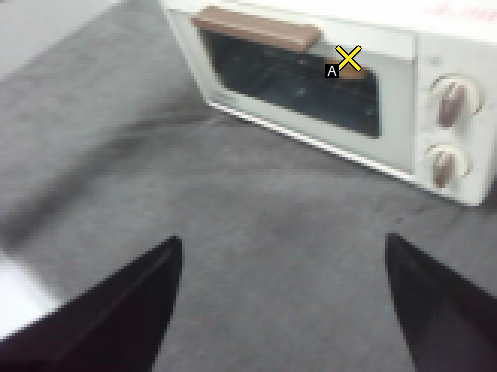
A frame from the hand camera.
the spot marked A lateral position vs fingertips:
0.056 metres right
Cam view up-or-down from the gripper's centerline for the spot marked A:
up
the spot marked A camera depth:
0.349 metres
